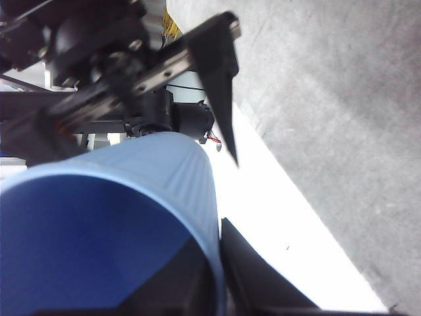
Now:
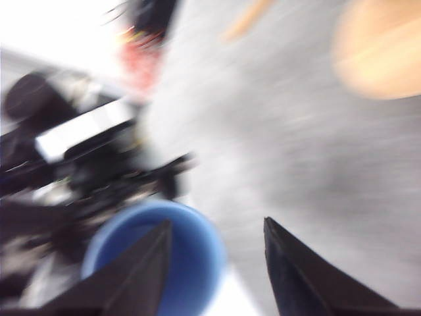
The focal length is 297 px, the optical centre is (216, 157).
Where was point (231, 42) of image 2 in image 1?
out of view
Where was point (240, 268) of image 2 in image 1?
[298, 180]
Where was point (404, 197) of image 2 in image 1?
out of view
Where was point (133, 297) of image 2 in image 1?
on the gripper
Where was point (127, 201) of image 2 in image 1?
[142, 86]
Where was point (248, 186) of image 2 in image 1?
[317, 73]
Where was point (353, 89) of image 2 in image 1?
out of view
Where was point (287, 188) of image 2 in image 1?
[389, 71]
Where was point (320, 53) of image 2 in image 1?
out of view
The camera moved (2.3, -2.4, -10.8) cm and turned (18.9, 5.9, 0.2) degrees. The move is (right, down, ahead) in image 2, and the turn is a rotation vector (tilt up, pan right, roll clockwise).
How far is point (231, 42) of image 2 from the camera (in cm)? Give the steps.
Match in image 1: out of view, so can't triangulate
Estimated depth ~ 55.5 cm
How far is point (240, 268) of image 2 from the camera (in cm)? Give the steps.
Match in image 1: (298, 180)
Lens distortion: small
Corrected for the turn = (298, 180) rotated by (-18.9, -5.9, -0.2) degrees = (271, 283)
Parallax in x = 271 - 240 = 31 px
Pixels from centre = 271 - 216 = 55 px
Depth = (focal length * move right - pixels from centre * move ahead) / parallax = (297 * 2.3 - 55 * (-10.8)) / 31 = (683.1 - (-594)) / 31 = 1277.1 / 31 = 41.2 cm
